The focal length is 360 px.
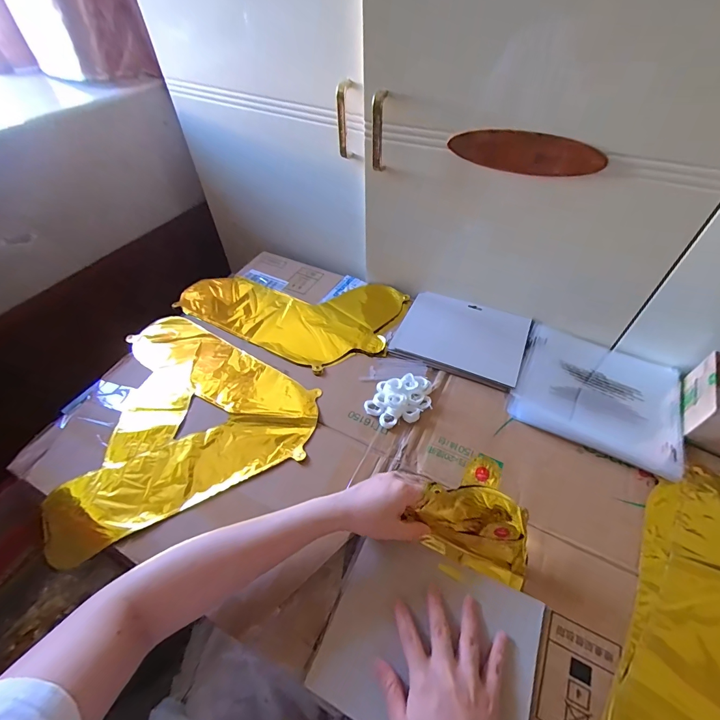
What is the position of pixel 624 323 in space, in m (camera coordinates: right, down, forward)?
(0.436, -0.061, 0.602)

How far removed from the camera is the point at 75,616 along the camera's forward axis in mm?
300

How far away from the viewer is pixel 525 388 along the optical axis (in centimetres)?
55.1

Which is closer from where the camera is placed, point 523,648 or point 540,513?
point 523,648

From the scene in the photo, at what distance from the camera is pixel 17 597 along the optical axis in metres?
0.82

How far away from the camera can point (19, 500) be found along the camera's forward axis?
2.800 ft

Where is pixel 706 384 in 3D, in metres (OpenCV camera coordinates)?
(0.470, 0.033, 0.495)

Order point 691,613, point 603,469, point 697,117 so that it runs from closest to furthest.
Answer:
point 691,613, point 603,469, point 697,117

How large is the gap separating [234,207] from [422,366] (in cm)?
79.4

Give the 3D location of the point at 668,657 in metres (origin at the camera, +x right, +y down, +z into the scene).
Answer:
(0.303, 0.292, 0.358)

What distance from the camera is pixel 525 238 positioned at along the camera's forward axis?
635mm

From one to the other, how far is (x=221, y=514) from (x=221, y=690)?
235mm

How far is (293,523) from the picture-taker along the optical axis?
0.36 meters

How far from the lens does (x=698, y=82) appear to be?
52.3cm

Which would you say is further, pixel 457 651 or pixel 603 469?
pixel 603 469

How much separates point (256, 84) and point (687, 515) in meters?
1.36

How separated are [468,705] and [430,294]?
58.0 cm

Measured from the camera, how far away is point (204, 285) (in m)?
0.76

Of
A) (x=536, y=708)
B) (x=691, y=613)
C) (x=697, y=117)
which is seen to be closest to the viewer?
(x=536, y=708)

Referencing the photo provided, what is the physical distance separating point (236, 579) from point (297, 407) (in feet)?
0.80

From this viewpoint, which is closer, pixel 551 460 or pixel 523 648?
pixel 523 648

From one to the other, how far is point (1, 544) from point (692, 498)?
1313 mm

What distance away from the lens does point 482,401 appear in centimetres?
55.1
